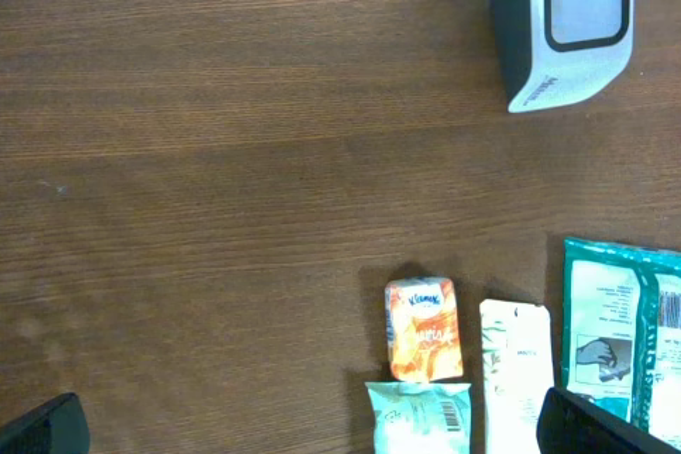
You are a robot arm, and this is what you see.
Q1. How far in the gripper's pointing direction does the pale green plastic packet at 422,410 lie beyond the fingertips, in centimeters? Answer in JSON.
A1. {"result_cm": 18.7}

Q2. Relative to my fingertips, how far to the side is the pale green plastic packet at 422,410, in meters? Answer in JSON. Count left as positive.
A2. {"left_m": -0.080}

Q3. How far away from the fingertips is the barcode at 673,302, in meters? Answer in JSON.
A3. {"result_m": 0.430}

